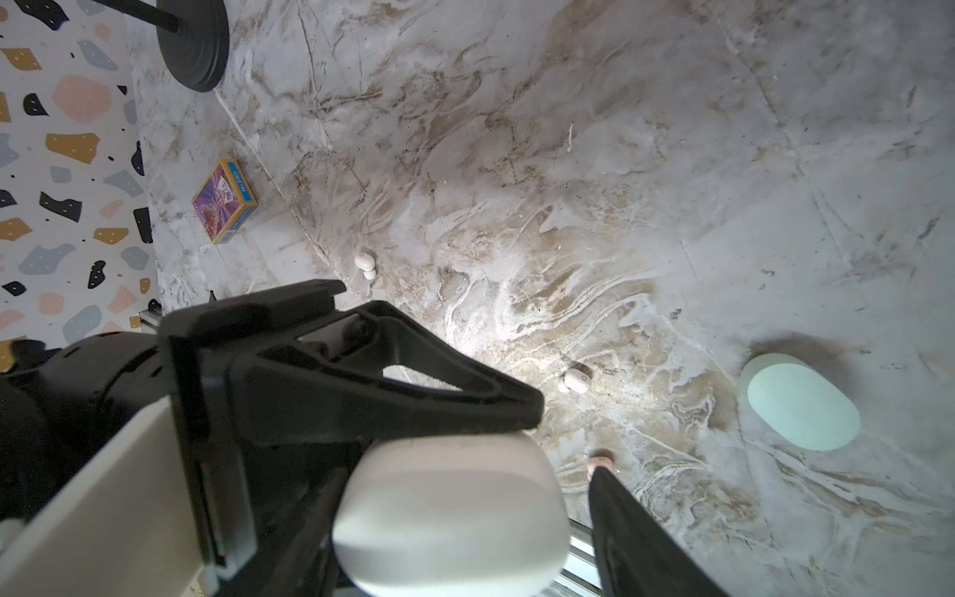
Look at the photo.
**If the gripper stays where it is, which is closer to its fingertips, the shut mint case at pixel (x=801, y=406) or the white charging case at pixel (x=449, y=516)?
Options: the white charging case | the shut mint case**
the white charging case

**The shut mint case at pixel (x=801, y=406) is fixed in place; which horizontal direction should the white earbud be shifted to reach it?
Options: right | left**
right

**From where the camera sits, is the white charging case at pixel (x=449, y=516) farther or closer than the white earbud?
Options: farther | closer**
closer

